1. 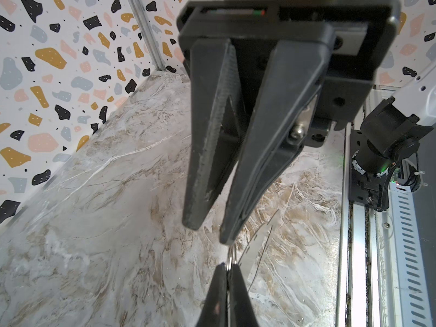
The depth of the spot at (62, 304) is 344 mm.
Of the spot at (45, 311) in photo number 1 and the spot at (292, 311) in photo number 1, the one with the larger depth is the spot at (45, 311) in photo number 1.
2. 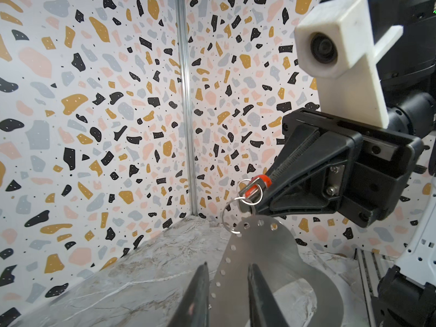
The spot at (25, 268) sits 477 mm from the camera.
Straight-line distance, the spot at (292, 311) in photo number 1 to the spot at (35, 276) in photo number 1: 501 mm.
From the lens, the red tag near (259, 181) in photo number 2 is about 128 mm away.
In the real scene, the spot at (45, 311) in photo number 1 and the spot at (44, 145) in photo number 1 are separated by 384 mm, point to point.
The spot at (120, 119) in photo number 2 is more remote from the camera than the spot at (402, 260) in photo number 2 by 348 mm.
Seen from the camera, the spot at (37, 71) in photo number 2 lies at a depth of 493 mm.
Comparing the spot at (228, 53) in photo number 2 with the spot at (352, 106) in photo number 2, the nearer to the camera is the spot at (352, 106) in photo number 2.
